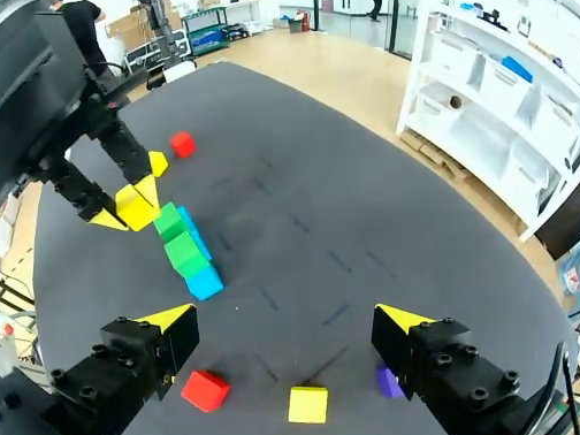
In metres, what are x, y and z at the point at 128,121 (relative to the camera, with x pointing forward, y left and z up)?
(0.493, 0.418, 0.251)

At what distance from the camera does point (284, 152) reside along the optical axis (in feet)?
1.191

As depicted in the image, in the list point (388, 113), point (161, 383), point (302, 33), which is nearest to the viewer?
point (161, 383)

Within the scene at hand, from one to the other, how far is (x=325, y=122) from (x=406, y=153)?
15.0 cm

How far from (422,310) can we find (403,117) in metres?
1.494

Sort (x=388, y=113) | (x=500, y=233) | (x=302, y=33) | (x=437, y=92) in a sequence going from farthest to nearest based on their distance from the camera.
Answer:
1. (x=302, y=33)
2. (x=388, y=113)
3. (x=437, y=92)
4. (x=500, y=233)

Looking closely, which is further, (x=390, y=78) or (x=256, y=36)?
(x=256, y=36)

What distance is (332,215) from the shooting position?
0.292 m

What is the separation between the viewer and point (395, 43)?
2.327m

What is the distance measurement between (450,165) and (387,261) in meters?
1.346

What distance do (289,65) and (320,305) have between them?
2.599 meters

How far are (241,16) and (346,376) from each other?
4192mm

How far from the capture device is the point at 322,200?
30.6cm

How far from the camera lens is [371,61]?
224.6cm

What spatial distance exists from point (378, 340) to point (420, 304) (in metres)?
0.163

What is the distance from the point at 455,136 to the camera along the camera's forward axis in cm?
119.2

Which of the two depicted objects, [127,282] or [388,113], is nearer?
[127,282]

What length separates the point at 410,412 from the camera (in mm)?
156

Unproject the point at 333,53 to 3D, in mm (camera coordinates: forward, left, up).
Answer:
(2389, -503, 1958)

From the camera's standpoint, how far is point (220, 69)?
0.602 metres

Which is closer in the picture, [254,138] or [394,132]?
[254,138]

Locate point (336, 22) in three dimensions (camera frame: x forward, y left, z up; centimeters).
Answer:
(264.5, -65.9, 284.4)

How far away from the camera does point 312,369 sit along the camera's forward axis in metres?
0.196
